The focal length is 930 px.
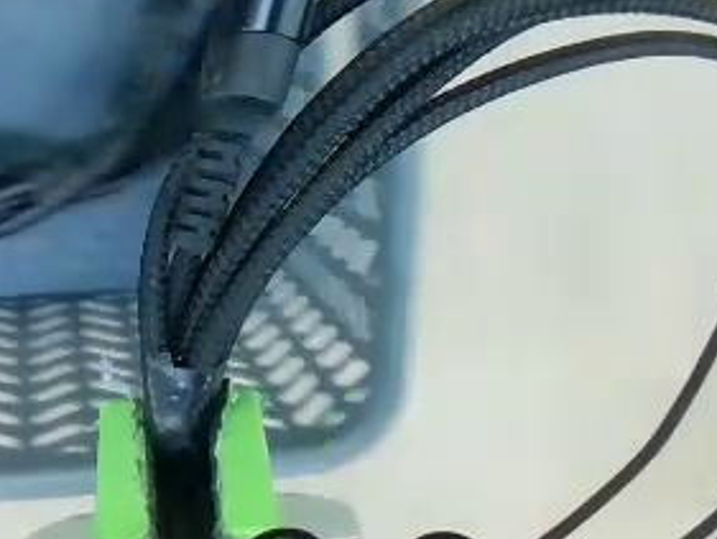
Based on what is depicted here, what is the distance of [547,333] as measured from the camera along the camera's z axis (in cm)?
41.3

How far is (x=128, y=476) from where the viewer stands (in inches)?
4.99

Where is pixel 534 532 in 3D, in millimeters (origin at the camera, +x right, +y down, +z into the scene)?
(91, 131, 451)

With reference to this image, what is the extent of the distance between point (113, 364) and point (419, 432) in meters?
0.168

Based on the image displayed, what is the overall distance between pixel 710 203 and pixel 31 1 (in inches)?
12.46

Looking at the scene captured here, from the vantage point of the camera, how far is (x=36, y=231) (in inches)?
12.55

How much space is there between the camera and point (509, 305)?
0.402 m

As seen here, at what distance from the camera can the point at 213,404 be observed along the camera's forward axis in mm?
141

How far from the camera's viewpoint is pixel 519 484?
0.436m

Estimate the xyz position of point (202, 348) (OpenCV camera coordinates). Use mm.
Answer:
(-23, 12, 136)

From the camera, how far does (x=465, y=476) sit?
0.423 m

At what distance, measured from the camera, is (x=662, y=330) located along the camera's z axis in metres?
0.438

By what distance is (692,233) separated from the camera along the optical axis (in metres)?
0.427

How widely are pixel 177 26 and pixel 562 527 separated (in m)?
0.308

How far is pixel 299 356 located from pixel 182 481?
0.137 m

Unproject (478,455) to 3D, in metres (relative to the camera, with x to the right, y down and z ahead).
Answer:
(0.057, 0.086, 0.422)

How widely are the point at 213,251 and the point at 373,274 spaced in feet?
0.379
